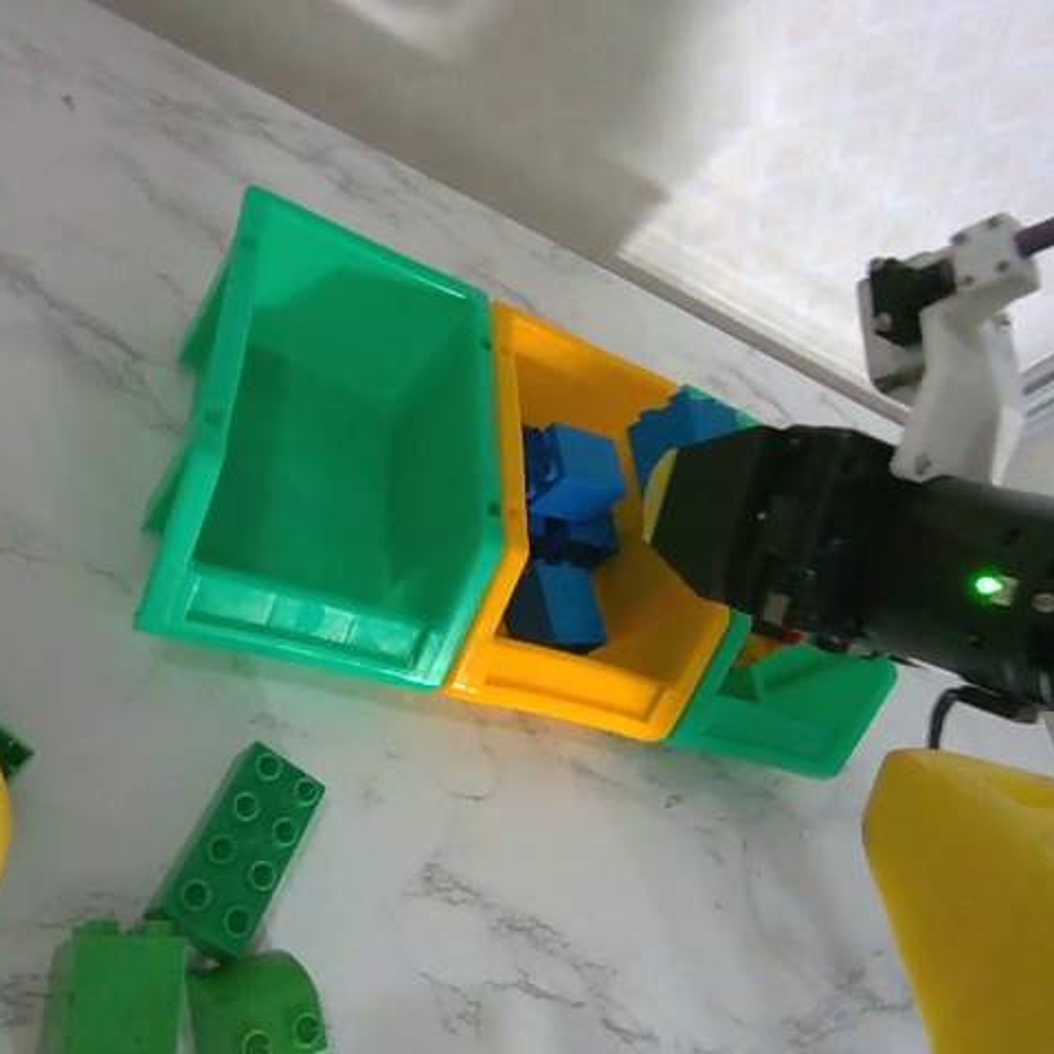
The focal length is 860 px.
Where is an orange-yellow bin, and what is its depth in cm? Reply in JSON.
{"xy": [633, 686], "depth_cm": 37.4}
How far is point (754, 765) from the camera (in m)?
0.46
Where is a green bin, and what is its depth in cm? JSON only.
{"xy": [326, 514], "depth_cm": 38.7}
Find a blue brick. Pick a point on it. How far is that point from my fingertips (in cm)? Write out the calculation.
Where the fingertips would meet: at (436, 791), depth ~ 9.5 cm
Blue brick: at (574, 471), depth ~ 39.2 cm
Forward = object depth - fingertip depth = 39.2 - 9.5 = 29.7 cm
Right of the fingertips ~ 6.6 cm
Down from the fingertips ~ -5.3 cm
Distance = sqrt(forward**2 + right**2 + down**2) = sqrt(29.7**2 + 6.6**2 + (-5.3)**2) = 30.9 cm
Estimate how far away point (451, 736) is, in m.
0.37
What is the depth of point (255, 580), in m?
0.30
